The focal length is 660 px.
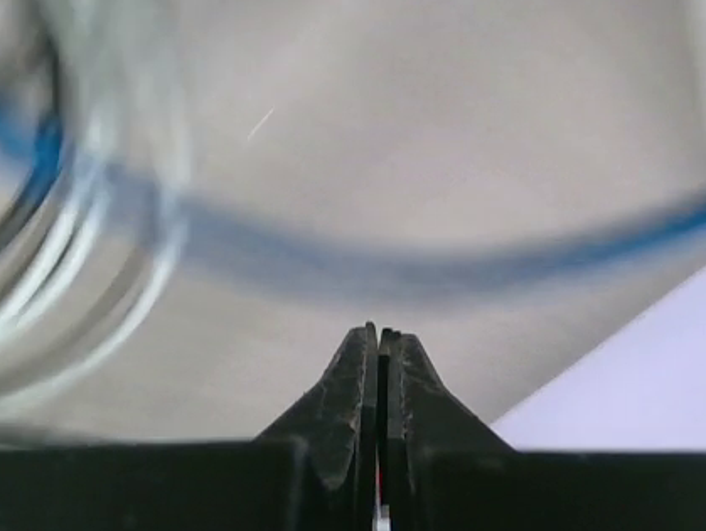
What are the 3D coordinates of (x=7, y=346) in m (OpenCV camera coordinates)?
(-0.130, 0.030, 0.257)

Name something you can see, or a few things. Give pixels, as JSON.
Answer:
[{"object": "blurred blue cable", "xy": [531, 258]}]

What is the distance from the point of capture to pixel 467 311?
32.0cm

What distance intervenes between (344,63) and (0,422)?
0.212 m

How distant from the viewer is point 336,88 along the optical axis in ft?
0.692

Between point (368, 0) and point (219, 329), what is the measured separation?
15.0 cm

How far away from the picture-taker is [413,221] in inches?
10.42

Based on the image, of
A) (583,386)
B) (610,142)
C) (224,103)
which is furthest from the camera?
(583,386)

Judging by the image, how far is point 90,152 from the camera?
0.206 m

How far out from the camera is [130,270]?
0.245m

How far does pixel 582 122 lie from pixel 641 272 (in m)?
0.123

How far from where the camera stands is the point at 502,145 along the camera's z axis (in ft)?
0.809

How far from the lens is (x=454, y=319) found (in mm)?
323

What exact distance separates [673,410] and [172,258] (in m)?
0.286

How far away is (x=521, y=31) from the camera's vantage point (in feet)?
0.694

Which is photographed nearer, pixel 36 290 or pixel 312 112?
pixel 312 112

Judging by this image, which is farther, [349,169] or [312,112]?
[349,169]

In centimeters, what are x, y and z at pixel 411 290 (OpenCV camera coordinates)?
(2.7, 1.1, 29.7)
